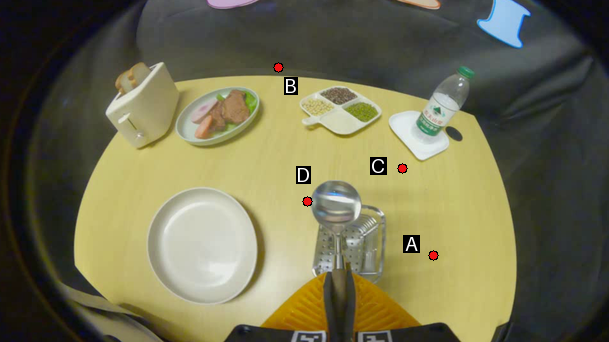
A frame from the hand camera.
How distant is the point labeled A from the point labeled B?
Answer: 73.9 centimetres
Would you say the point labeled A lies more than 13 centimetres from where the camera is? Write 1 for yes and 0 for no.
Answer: 1
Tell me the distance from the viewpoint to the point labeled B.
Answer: 62.0 centimetres
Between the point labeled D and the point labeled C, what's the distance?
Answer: 21.1 centimetres
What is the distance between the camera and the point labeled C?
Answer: 39.5 centimetres
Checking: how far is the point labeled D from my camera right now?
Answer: 36.0 centimetres
